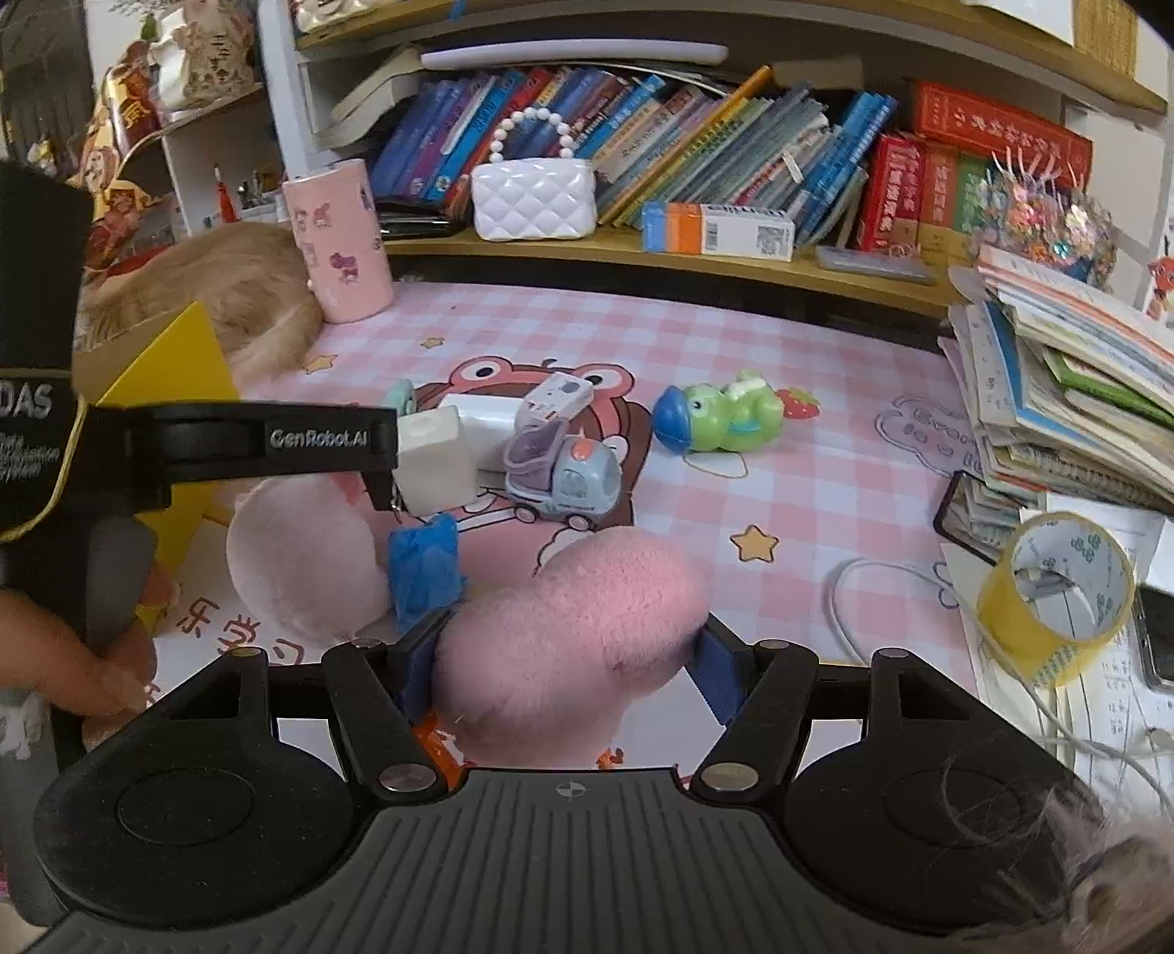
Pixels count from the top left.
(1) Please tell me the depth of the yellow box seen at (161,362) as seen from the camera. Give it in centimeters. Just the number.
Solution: 27.5
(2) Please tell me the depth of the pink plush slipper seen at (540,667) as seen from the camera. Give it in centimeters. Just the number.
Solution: 10.1
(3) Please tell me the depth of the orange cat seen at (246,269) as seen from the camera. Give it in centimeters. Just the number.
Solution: 47.2
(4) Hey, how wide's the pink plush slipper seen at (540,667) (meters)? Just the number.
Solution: 0.037
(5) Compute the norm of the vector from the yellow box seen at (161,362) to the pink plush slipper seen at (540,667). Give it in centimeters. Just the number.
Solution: 33.2
